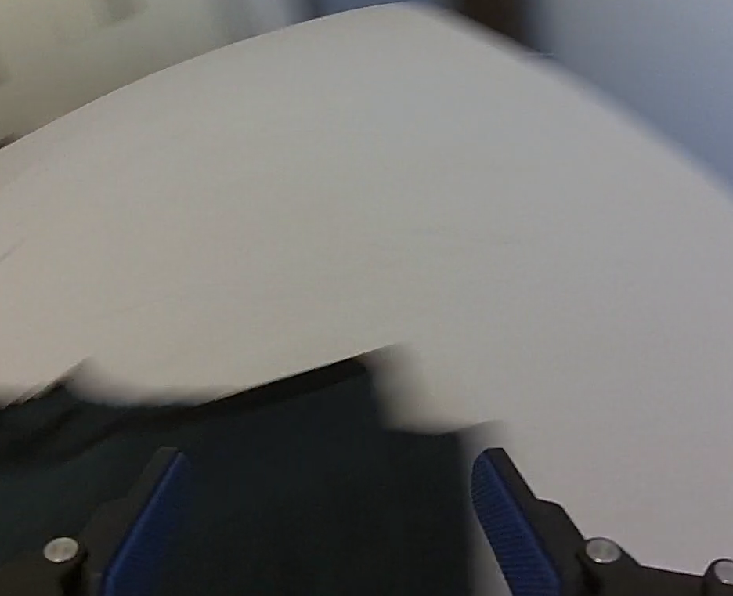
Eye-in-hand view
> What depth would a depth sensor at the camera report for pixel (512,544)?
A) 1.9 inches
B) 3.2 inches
B) 3.2 inches
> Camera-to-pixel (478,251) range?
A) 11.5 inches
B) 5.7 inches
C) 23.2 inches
A) 11.5 inches
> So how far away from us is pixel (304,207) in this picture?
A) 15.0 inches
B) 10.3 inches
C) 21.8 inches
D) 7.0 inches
A) 15.0 inches
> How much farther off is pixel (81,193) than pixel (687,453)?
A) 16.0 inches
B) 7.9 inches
A) 16.0 inches
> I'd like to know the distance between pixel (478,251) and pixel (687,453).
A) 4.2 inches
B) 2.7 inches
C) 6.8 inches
C) 6.8 inches
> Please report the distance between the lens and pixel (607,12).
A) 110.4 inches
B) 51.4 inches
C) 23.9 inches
B) 51.4 inches
